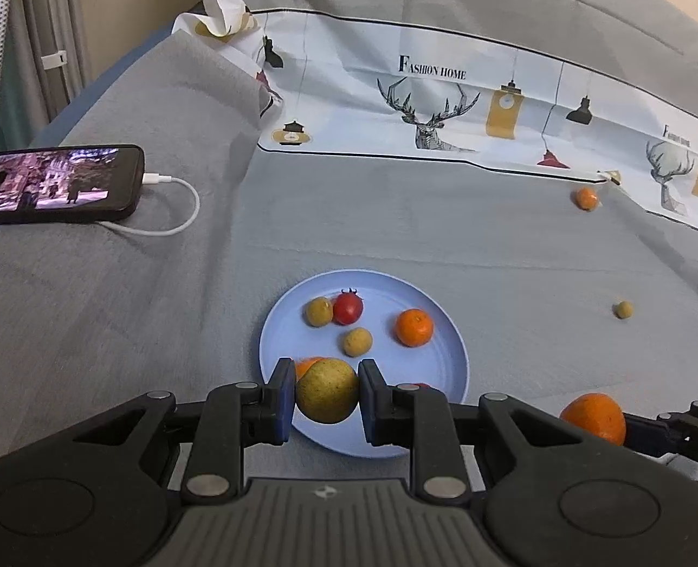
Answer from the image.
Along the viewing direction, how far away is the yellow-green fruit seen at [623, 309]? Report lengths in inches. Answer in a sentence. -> The distance from the camera to the yellow-green fruit seen at [623, 309] is 19.0 inches.
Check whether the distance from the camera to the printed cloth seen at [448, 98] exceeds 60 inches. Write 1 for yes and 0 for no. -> 0
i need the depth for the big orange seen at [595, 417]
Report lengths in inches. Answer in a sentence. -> The estimated depth of the big orange seen at [595, 417] from the camera is 6.3 inches.
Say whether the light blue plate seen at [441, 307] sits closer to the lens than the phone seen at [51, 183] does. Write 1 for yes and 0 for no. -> 0
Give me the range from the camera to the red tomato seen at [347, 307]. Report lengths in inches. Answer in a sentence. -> The z-distance from the camera to the red tomato seen at [347, 307] is 15.7 inches.
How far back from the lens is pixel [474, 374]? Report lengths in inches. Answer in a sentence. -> The distance from the camera to pixel [474, 374] is 15.9 inches.
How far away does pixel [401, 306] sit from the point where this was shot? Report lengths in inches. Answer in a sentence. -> From the lens, pixel [401, 306] is about 16.9 inches away.
